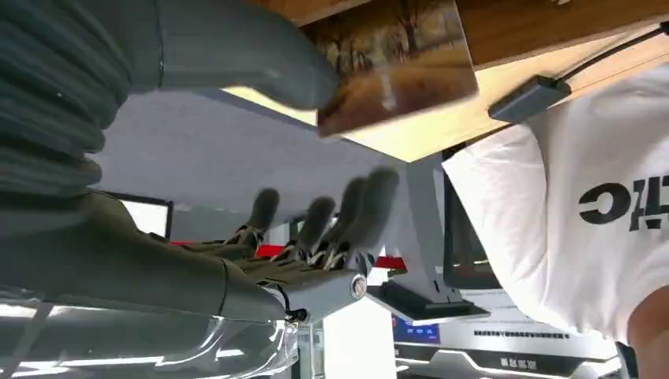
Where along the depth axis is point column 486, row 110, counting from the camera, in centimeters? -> Point column 486, row 110 sits about 42.8 centimeters away.
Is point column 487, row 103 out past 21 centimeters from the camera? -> yes
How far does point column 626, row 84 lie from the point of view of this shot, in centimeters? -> The depth is 56.0 centimeters.
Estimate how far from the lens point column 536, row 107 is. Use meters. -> Estimated at 0.401 meters.
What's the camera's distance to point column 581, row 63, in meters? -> It's about 0.347 meters away.
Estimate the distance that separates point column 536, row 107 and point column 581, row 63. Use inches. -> I'd say 2.5 inches.
